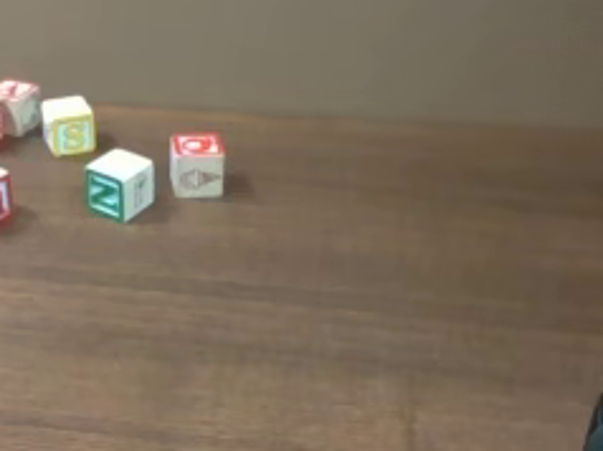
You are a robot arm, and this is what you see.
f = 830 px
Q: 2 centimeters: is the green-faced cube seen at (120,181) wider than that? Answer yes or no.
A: yes
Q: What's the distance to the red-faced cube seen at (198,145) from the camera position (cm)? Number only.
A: 51.4
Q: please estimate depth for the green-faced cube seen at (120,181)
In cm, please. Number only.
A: 47.8
